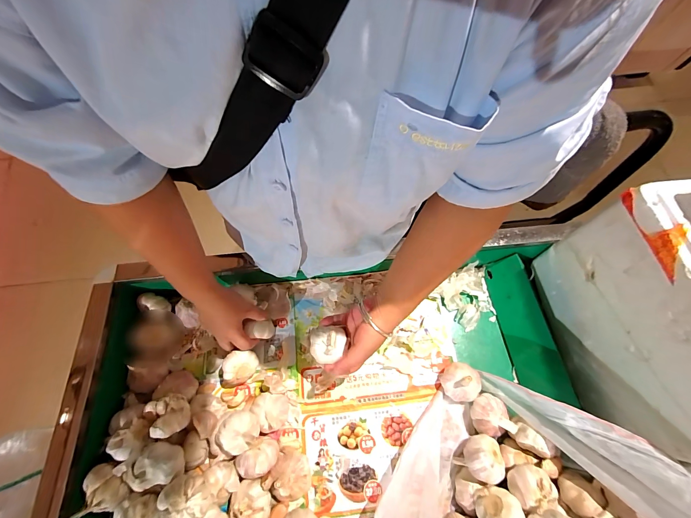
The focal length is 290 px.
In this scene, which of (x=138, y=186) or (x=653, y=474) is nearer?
(x=138, y=186)

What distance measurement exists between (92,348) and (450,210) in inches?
19.82

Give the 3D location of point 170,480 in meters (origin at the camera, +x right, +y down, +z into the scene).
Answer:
(-0.211, 0.268, 0.354)

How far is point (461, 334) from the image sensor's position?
0.504m

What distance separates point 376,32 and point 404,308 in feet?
0.945

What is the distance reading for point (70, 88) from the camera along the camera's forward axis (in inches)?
7.32

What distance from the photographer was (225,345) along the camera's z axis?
1.466 feet

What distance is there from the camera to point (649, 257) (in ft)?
1.089

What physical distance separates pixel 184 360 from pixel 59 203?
1.524m

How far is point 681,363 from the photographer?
309mm

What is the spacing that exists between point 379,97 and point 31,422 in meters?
1.733

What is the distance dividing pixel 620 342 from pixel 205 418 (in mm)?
553

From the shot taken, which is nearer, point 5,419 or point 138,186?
point 138,186

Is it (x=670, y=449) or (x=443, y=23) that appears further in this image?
(x=670, y=449)

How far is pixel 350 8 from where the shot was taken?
0.474 feet

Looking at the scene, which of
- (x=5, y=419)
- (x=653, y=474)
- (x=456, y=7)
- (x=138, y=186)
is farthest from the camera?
(x=5, y=419)

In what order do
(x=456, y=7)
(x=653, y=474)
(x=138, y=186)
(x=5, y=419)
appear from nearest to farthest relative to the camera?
(x=456, y=7)
(x=138, y=186)
(x=653, y=474)
(x=5, y=419)

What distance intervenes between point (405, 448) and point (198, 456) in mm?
284

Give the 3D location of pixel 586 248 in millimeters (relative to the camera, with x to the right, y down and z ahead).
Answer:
(342, -15, 415)

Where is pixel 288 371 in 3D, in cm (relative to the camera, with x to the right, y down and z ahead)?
(-9.1, 17.9, 46.5)

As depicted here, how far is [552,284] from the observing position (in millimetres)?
478

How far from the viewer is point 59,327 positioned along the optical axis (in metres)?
1.298

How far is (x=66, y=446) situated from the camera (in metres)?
0.353
